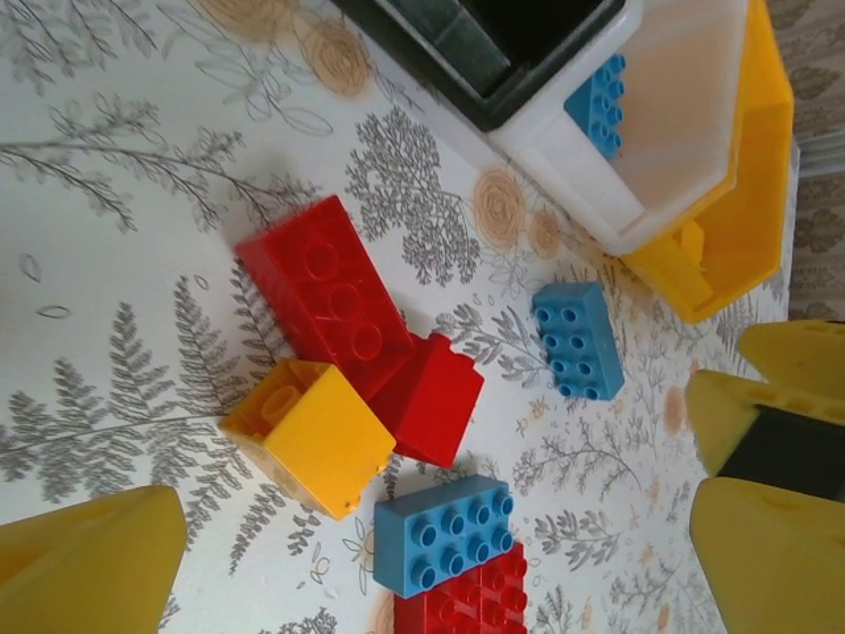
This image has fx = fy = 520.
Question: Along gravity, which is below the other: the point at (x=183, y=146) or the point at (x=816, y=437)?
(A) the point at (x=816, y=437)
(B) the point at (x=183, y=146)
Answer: B

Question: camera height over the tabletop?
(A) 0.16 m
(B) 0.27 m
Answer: A

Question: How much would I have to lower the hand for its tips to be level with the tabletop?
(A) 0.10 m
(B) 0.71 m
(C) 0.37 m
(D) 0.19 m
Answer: A

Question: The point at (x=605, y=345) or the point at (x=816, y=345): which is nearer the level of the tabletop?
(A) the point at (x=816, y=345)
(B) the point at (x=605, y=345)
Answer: B

